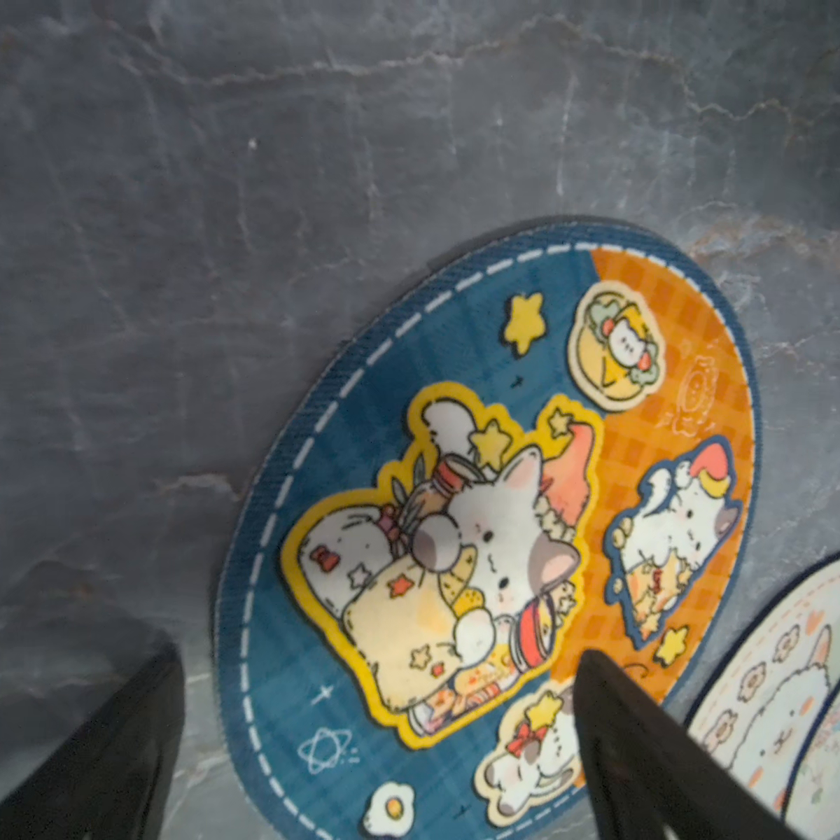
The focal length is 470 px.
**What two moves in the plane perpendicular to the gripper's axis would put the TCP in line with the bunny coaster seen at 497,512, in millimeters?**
right: 32 millimeters; up: 18 millimeters

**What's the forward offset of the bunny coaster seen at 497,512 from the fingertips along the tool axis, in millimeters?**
28 millimeters

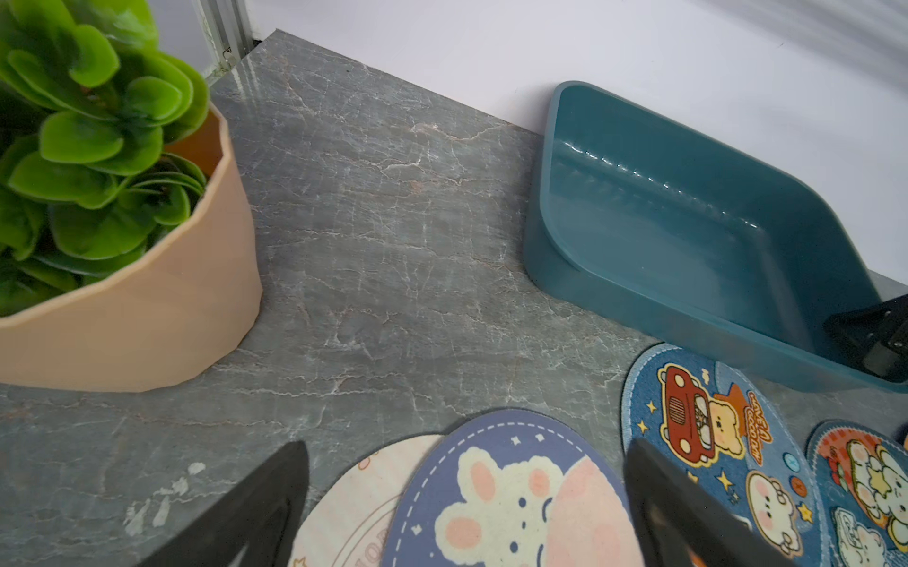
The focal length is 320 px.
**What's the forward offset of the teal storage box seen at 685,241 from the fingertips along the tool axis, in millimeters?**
297 millimeters

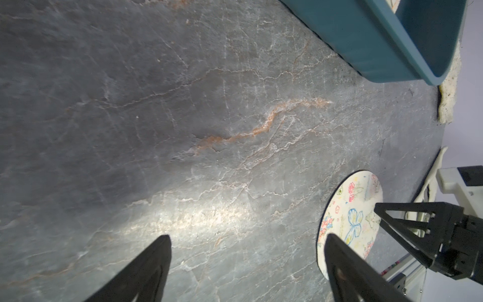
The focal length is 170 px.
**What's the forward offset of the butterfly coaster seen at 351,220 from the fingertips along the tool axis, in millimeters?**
126 millimeters

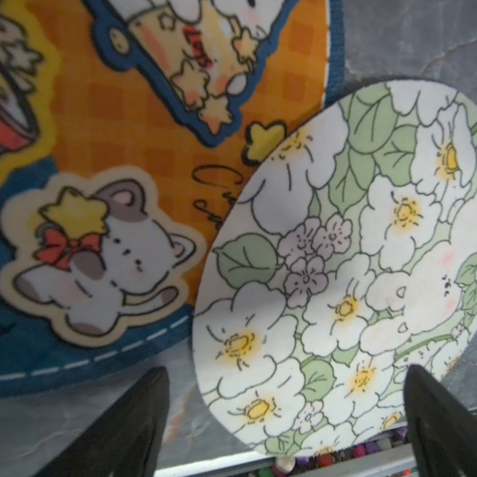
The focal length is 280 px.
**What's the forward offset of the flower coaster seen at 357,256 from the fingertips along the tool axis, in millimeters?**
41 millimeters

